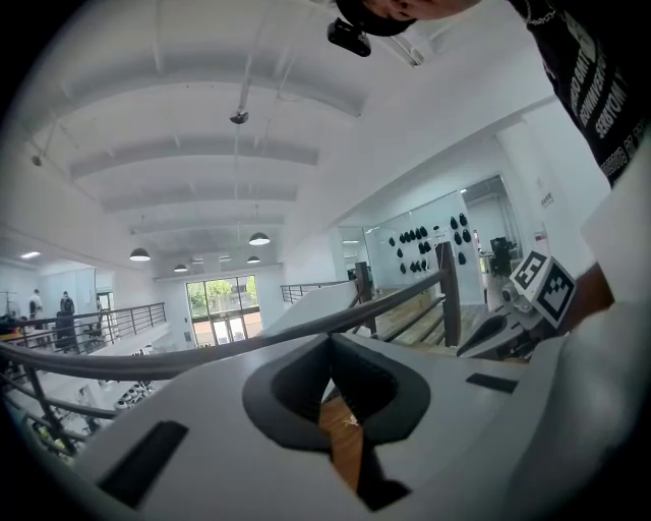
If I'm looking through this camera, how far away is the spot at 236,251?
About 560 cm.

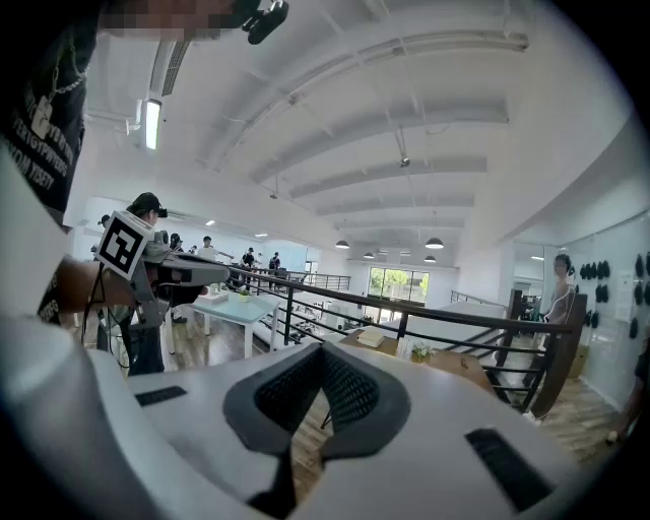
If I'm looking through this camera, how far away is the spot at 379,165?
About 314 cm.

